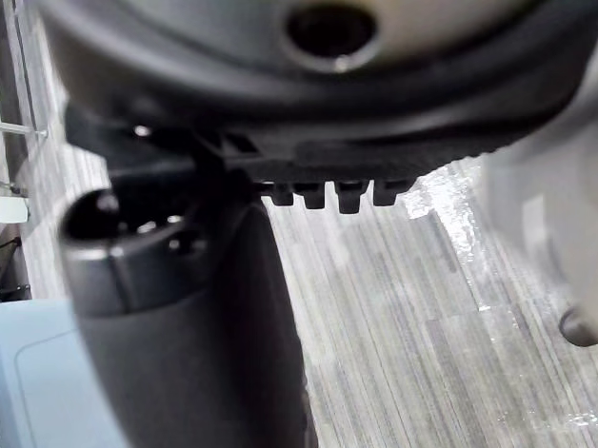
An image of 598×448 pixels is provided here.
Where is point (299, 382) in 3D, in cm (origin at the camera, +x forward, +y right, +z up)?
(7.8, 0.0, -4.3)

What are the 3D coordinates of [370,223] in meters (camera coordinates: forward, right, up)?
(0.677, 0.172, 0.002)

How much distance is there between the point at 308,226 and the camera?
2.537 feet

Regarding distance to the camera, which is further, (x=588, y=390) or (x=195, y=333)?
(x=588, y=390)

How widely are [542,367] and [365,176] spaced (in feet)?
2.349

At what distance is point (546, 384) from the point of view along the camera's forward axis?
0.542 m

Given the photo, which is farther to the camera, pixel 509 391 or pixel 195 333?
pixel 509 391

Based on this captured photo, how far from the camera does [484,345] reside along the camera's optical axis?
59.0 centimetres

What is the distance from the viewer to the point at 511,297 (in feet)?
1.805

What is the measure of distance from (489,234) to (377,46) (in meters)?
0.631

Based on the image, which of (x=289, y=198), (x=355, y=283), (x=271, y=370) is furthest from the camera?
(x=355, y=283)

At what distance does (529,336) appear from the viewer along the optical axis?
1.784 ft

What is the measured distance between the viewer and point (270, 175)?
0.073m

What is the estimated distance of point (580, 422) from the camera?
0.519m

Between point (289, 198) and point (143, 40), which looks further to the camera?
point (289, 198)

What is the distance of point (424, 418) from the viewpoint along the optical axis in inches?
27.10

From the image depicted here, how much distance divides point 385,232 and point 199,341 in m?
0.652

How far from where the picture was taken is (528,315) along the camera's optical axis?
54.0 cm

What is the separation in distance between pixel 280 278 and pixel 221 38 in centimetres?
5.1

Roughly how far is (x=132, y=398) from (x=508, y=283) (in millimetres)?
671

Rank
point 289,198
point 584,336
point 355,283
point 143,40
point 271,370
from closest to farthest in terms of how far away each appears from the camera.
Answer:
point 143,40
point 271,370
point 289,198
point 584,336
point 355,283

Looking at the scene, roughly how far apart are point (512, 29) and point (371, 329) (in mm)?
765

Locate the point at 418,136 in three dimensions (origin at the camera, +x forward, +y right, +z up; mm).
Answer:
(50, 21, 15)
